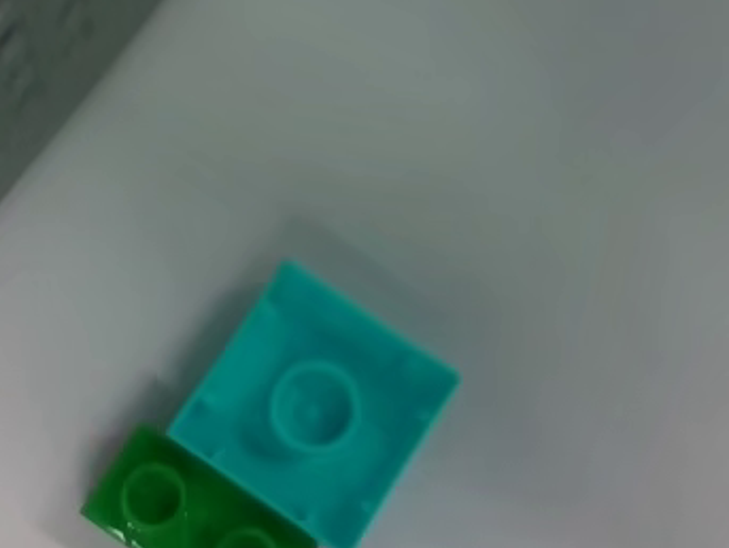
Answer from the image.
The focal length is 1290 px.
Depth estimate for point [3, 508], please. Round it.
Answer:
19 cm.
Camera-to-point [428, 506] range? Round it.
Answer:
20 cm.
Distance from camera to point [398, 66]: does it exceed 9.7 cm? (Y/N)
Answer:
Y.
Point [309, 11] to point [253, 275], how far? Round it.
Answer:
4 cm.
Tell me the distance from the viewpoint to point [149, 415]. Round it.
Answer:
19 cm.
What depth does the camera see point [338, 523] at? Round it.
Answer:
19 cm.
